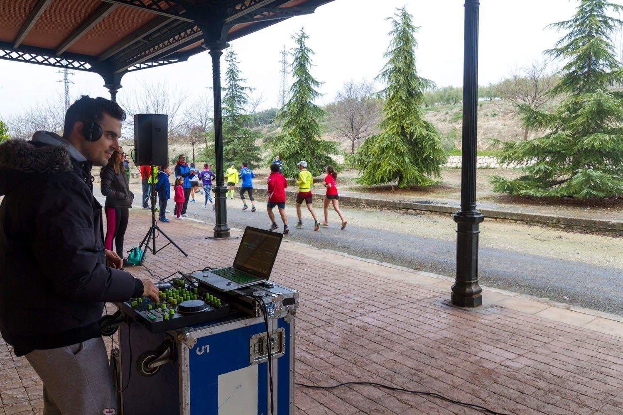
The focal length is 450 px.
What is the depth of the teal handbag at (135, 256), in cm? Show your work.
Edges: (136, 246), (136, 265)
True span ≈ 31.4 cm
Span in pixels = 265 − 246 = 19 px
Distance = focal length × true span ÷ span in pixels = 450 × 31.4 ÷ 19 = 743.7 cm
